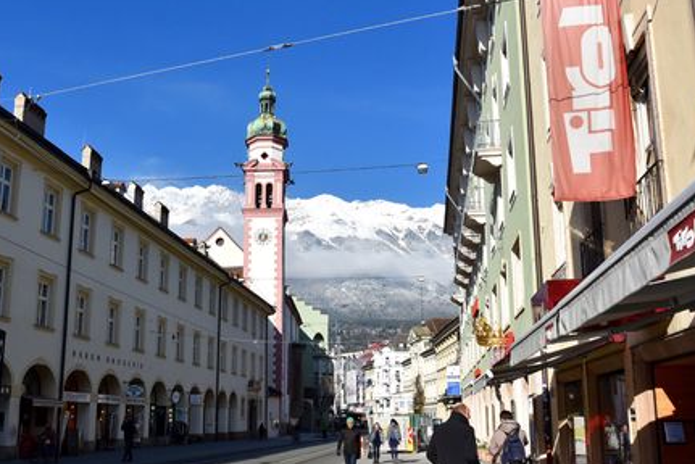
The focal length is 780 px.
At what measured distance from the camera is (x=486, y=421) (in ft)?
113

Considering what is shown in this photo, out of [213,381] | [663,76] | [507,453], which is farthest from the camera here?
[213,381]

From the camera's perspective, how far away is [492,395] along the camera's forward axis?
32.2 metres

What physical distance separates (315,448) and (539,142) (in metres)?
33.7

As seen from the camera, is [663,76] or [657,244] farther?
[663,76]

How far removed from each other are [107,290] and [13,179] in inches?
348

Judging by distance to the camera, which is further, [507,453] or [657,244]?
[507,453]

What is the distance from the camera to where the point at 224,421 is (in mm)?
55135

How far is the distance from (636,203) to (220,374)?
4571 cm

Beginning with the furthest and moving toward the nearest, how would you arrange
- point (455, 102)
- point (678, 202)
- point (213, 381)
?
point (213, 381)
point (455, 102)
point (678, 202)

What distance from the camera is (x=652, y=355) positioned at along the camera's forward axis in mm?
9867

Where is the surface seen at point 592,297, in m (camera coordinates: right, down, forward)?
(2.04, 0.55, 6.68)

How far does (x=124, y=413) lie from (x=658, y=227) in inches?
1377

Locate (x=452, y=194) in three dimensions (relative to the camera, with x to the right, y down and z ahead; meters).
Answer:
(5.78, -2.08, 44.21)

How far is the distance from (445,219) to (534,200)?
3179cm

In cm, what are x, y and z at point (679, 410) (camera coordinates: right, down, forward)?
(420, 227, 1017)

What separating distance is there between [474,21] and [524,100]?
1047 cm

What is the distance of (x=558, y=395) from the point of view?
654 inches

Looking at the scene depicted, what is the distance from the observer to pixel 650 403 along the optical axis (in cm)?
1025

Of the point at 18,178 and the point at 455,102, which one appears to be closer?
the point at 18,178

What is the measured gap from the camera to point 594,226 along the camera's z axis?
1363 centimetres

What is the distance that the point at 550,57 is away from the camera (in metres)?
10.9

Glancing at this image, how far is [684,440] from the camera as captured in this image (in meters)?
10.1
